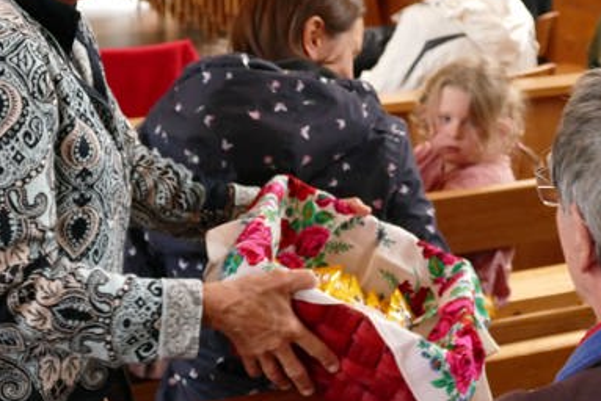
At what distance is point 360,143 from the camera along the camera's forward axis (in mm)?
2190

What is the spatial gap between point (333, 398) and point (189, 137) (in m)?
0.59

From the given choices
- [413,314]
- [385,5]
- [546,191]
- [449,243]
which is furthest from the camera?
[385,5]

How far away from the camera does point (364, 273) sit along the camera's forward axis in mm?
1942

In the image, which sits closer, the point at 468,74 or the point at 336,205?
the point at 336,205

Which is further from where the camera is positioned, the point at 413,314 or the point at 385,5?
the point at 385,5

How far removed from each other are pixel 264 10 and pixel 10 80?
910 mm

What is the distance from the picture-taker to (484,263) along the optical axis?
3132 millimetres

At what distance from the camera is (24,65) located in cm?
155

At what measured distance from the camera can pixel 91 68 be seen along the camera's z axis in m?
1.76

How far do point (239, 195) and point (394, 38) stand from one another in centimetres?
294

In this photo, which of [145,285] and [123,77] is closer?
[145,285]

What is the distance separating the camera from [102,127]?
1.69 m

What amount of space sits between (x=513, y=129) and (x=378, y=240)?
4.64ft

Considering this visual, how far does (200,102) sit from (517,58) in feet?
9.57

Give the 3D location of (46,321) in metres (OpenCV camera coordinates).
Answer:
(-0.28, 0.13, 1.58)

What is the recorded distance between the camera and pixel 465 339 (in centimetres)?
172

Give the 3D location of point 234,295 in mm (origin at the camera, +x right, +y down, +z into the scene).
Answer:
(-77, 111, 1674)

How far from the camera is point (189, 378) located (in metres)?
2.18

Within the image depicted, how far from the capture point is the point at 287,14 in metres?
2.37

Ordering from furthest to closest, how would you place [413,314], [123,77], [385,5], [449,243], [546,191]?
[385,5]
[123,77]
[449,243]
[413,314]
[546,191]

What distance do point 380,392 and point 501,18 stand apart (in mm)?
3334

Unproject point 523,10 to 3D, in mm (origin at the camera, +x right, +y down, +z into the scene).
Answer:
(786, -673, 4960)
